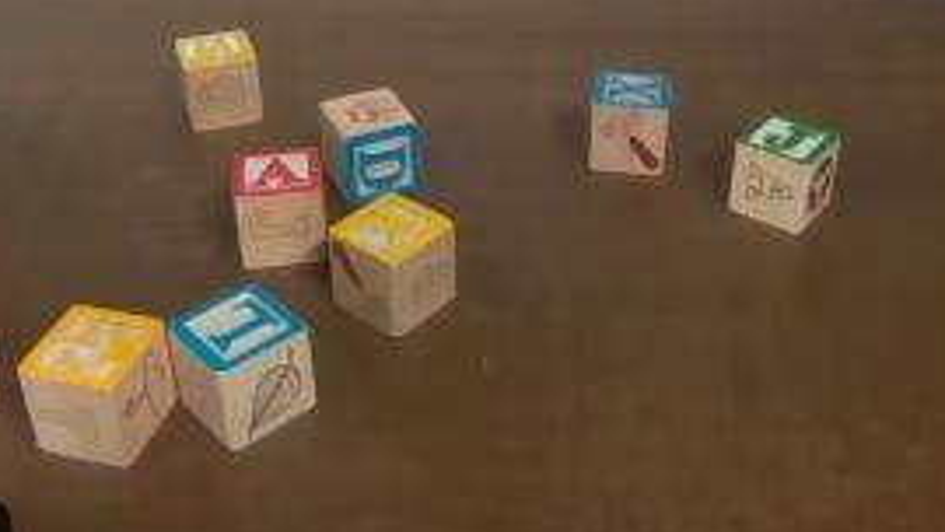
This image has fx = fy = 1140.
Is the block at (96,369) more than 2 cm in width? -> Yep
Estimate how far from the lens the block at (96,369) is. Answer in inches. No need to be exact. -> The block at (96,369) sits about 12 in away.
